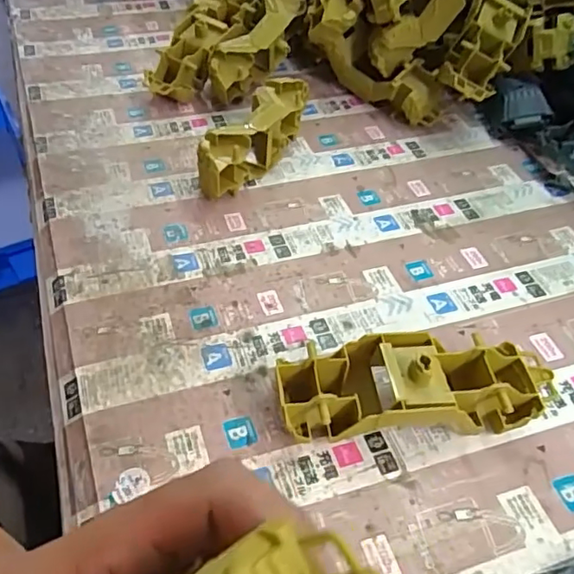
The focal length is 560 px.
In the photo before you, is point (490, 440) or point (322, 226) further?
point (322, 226)

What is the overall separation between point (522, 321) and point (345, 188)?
0.646ft

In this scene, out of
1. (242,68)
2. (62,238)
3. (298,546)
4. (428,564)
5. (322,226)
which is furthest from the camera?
(242,68)

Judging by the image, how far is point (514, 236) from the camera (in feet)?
1.743

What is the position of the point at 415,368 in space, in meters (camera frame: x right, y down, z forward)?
(0.078, 0.049, 0.362)

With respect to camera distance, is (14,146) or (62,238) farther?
(14,146)

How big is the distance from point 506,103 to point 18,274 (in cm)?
108.4

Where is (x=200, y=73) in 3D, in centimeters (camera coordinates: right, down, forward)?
(-9.7, -23.9, 59.4)

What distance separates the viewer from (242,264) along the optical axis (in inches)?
18.51

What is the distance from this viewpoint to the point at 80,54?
0.663 metres

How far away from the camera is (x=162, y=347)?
40.9 centimetres

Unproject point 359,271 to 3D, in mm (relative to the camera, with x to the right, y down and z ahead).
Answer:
(59, -15, 482)

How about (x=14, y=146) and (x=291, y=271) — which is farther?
(x=14, y=146)

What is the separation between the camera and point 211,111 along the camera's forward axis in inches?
24.03

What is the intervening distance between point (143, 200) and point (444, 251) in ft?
0.913

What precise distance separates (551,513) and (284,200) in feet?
1.038

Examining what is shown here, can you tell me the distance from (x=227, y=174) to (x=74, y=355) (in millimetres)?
211

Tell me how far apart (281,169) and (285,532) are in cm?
43.8

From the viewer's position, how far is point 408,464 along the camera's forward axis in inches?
14.93

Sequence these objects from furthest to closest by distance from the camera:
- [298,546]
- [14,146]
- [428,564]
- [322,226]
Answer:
1. [14,146]
2. [322,226]
3. [428,564]
4. [298,546]

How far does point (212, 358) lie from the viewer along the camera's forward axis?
408 millimetres

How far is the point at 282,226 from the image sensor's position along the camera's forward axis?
505mm

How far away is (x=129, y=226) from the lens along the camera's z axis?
1.580ft
